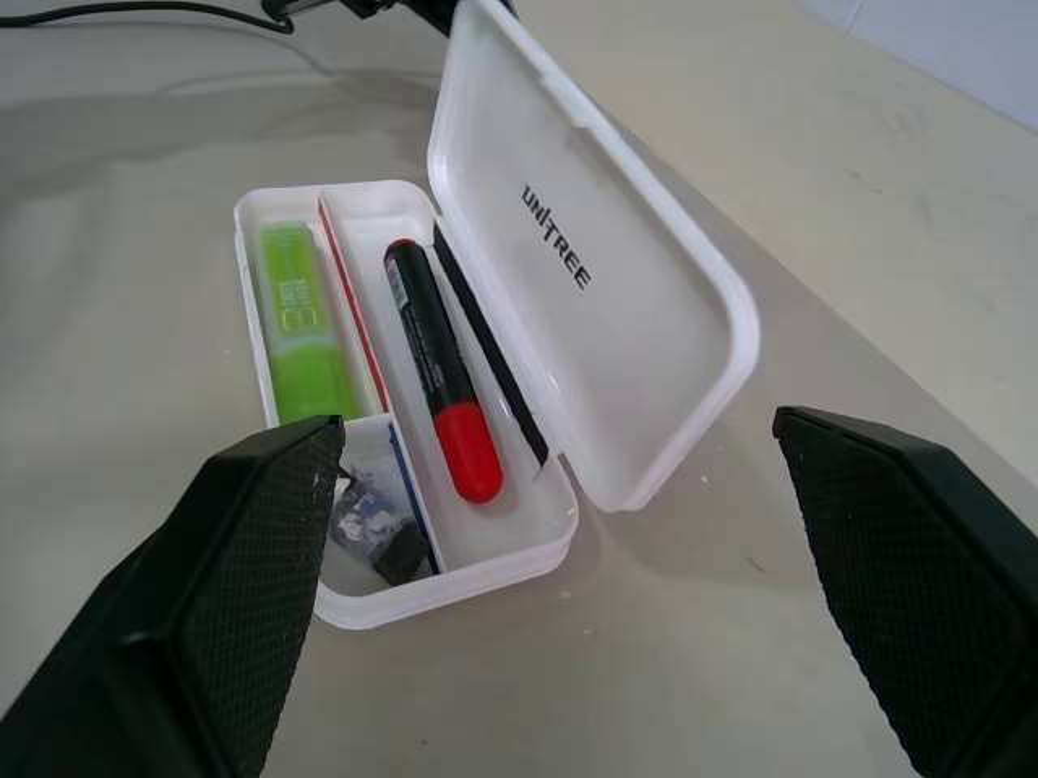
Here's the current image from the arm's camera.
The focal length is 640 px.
| the red marker width across | 0.017 m |
| the red marker observed depth | 0.247 m |
